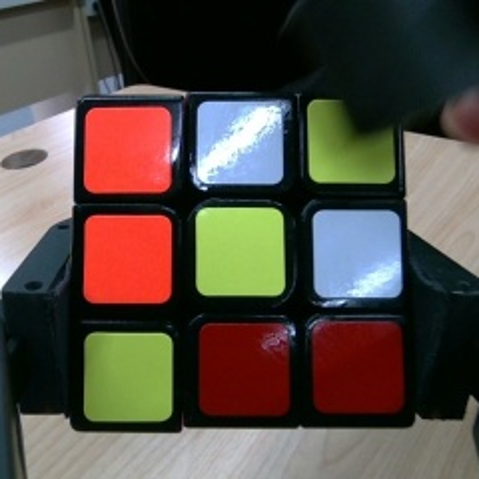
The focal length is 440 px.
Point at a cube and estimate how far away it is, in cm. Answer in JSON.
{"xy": [240, 270], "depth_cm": 7.6}
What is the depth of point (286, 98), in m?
0.076
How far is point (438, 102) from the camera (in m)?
0.058
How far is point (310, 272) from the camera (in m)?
0.075
